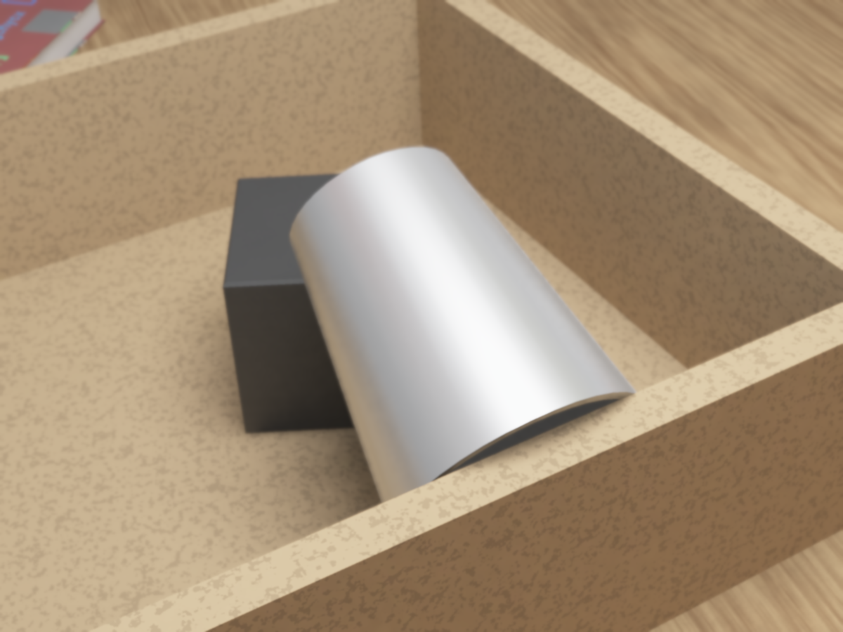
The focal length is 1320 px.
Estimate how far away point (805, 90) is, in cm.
57.9
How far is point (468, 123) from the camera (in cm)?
50.5
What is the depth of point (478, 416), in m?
0.292
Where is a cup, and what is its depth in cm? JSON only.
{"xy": [439, 321], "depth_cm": 30.5}
